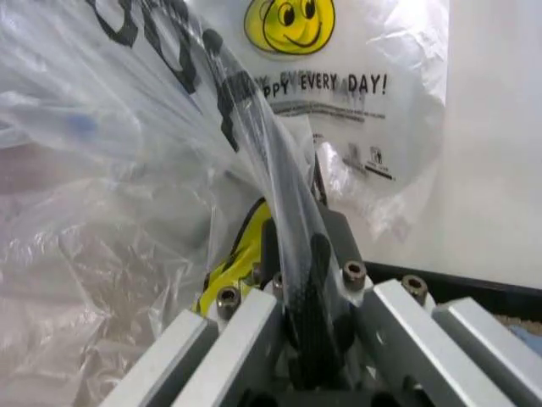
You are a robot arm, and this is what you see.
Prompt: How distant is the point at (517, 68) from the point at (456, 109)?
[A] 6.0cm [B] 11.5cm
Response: [A] 6.0cm

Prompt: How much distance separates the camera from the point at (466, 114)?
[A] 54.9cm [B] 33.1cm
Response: [B] 33.1cm

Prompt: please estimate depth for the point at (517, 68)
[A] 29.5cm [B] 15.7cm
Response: [A] 29.5cm

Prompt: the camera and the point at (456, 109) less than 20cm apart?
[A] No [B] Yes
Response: [A] No

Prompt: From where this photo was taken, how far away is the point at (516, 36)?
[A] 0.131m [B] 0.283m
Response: [B] 0.283m

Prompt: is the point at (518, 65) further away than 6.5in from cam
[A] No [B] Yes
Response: [B] Yes

